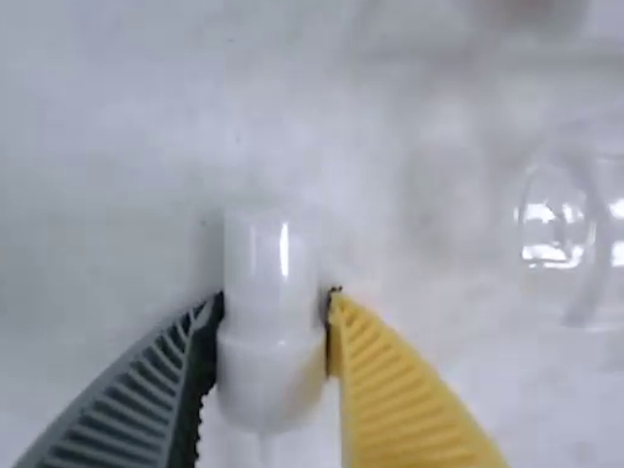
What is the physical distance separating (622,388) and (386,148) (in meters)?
0.09

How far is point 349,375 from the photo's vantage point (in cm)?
10.2

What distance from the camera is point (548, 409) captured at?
0.14 meters

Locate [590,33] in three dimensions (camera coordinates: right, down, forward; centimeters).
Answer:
(5.5, -4.0, 11.3)

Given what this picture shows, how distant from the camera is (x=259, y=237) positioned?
0.11 m

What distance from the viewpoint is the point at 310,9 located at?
0.11 m

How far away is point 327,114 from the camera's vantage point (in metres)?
0.12

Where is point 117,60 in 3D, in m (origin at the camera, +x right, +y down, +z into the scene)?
(-0.041, -0.037, 0.116)

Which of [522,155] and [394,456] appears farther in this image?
[522,155]

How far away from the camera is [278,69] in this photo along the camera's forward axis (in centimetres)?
11.7

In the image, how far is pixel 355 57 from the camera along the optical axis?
0.12m

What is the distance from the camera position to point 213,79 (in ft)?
0.39

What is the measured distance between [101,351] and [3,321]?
0.03 meters

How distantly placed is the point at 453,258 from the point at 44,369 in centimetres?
10.4

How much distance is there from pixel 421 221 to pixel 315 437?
0.207ft

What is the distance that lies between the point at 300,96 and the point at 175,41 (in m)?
0.03

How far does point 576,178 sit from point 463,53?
3.8 cm

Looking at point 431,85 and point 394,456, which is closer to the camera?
point 394,456

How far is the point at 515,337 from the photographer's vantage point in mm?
137

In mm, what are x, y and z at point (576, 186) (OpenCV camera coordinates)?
(59, -11, 127)
